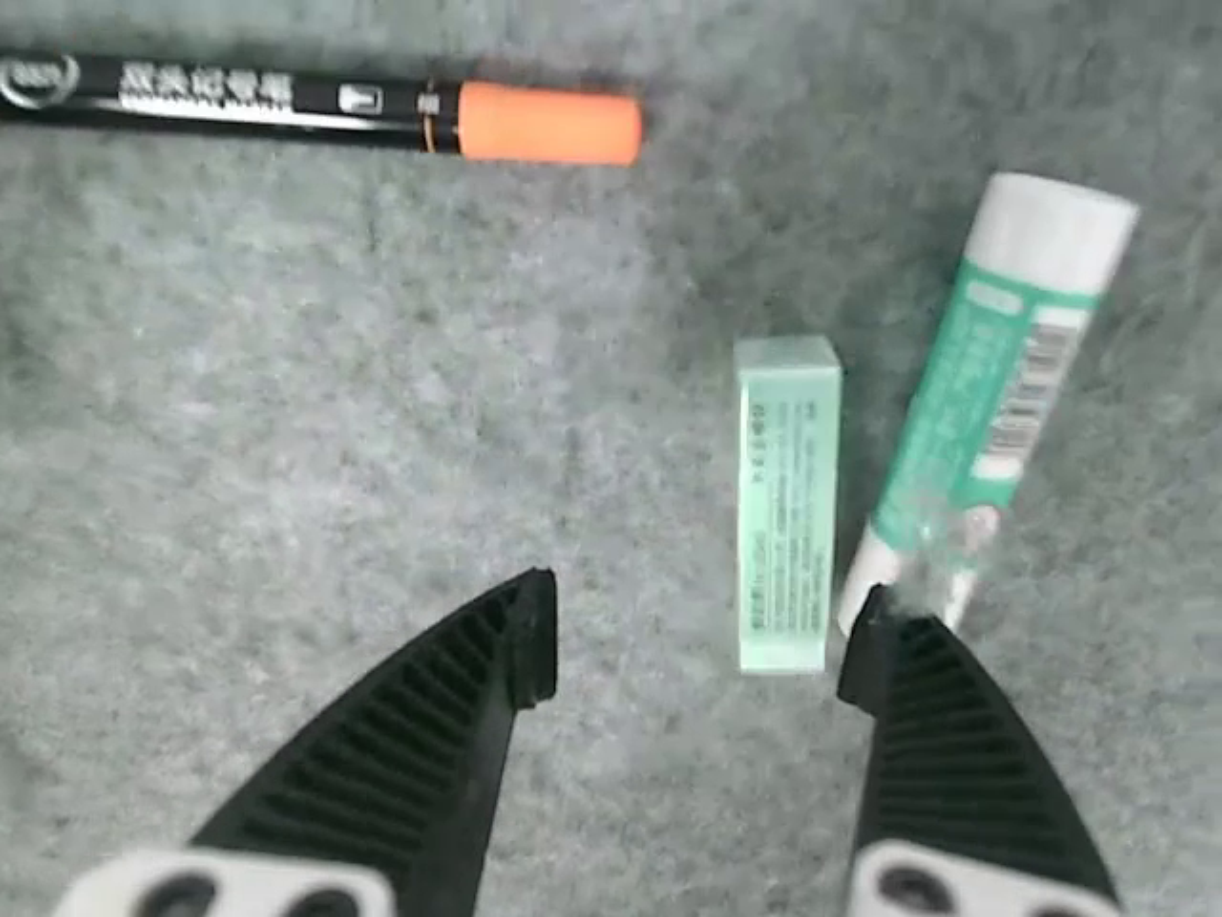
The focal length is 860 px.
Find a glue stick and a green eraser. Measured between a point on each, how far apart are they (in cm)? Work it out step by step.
Glue stick: at (982, 381), depth ≈ 13.5 cm
Green eraser: at (787, 501), depth ≈ 14.7 cm
Gap across the image ≈ 3.4 cm
Depth gap = 14.7 - 13.5 = 1.2 cm
Total distance = sqrt(gap across the image^2 + depth gap^2) = sqrt(3.4^2 + 1.2^2) = 3.6 cm
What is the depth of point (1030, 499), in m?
0.167
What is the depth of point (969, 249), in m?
0.137
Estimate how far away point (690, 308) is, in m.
0.152
